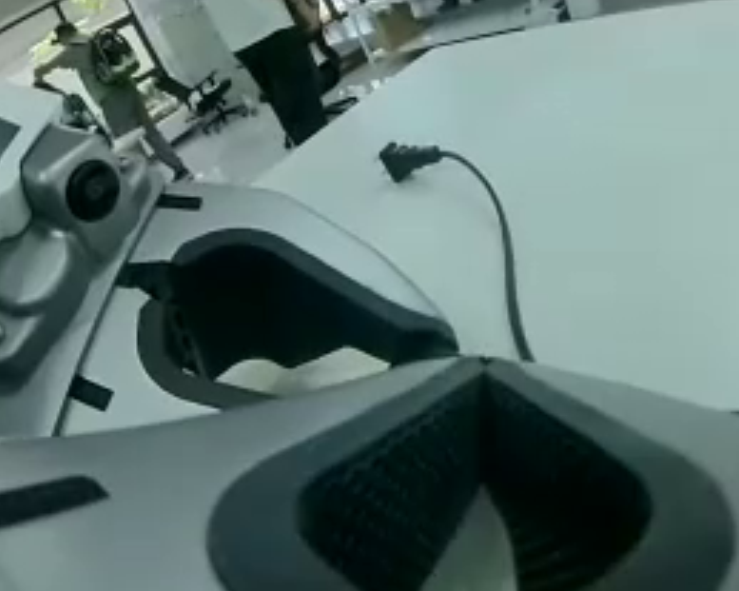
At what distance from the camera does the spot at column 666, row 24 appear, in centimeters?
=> 28.8 centimeters
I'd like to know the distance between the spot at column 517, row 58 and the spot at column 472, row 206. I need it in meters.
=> 0.262 meters
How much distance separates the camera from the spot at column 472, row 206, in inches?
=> 10.1 inches
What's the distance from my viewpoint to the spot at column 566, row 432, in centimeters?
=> 8.2 centimeters
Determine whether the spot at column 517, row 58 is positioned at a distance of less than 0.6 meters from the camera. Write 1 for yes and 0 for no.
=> 1
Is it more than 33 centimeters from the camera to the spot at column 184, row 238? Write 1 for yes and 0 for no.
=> 0
